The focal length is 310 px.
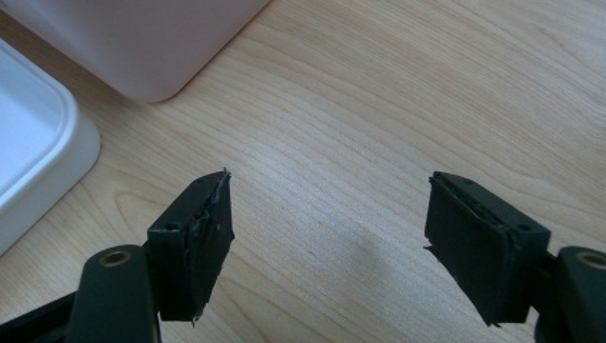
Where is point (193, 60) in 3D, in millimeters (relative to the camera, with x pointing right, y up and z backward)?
(-59, 59, -167)

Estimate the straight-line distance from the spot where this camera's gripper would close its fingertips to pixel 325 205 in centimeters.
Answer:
4.1

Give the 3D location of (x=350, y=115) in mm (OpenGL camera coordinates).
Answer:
(26, 30, -169)

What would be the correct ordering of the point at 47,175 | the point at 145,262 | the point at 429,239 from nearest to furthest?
the point at 145,262
the point at 429,239
the point at 47,175

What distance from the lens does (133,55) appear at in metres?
0.137

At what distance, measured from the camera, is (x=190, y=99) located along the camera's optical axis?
6.82 inches

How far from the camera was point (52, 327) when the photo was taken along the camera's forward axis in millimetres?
60

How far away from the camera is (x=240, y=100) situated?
172mm

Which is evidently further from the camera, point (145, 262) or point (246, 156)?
point (246, 156)

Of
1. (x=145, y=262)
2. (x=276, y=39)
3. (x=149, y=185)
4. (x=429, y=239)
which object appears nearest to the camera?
(x=145, y=262)

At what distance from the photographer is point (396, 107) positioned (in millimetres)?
170

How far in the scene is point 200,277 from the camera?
0.074m

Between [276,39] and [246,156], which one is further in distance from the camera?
[276,39]

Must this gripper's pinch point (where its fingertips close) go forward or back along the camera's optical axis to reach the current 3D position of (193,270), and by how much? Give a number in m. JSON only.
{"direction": "back", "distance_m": 0.043}

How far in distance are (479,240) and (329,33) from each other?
0.155 meters

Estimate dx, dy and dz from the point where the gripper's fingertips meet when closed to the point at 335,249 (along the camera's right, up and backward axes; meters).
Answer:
(0.006, -0.030, -0.032)

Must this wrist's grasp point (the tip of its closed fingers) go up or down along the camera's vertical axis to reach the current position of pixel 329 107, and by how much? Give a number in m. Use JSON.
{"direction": "up", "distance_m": 0.041}

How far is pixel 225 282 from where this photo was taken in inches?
5.51

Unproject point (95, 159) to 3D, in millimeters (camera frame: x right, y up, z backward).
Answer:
(-106, 6, -158)

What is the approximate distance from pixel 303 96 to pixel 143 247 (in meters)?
0.125

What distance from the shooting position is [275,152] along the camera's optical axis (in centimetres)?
16.2

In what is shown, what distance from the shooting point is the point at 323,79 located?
177 mm

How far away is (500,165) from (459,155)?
0.070 ft

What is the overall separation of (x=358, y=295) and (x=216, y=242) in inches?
3.13

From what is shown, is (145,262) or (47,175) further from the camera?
(47,175)

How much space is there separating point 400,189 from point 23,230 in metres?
0.181
